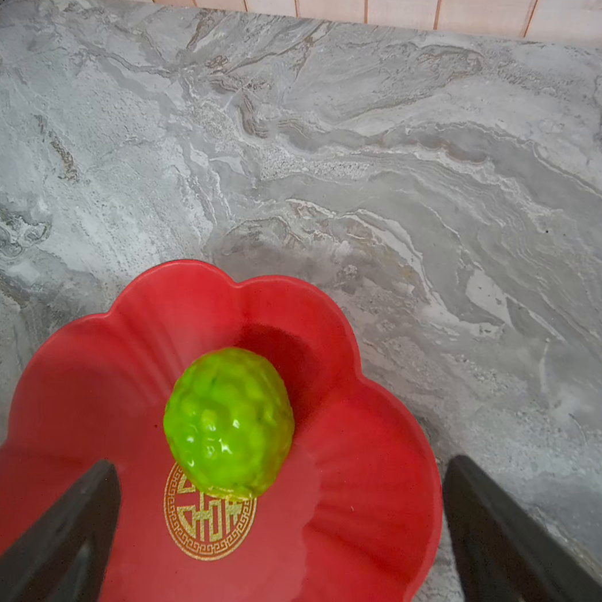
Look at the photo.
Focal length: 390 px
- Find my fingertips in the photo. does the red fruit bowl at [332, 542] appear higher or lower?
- Lower
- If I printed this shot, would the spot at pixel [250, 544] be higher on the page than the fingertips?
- No
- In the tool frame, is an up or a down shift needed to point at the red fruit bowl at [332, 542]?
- Down
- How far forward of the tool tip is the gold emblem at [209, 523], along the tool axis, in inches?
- 3.1 in
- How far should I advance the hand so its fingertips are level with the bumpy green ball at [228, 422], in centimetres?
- 6.8 cm
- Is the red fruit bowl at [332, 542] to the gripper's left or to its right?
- Right
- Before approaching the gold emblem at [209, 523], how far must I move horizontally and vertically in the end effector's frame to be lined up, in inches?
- Left by 1.5 in, down by 5.8 in
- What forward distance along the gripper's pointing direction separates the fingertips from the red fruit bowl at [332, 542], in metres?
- 0.058 m
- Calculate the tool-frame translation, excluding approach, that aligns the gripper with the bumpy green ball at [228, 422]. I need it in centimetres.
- Left by 2.1 cm, down by 5.8 cm
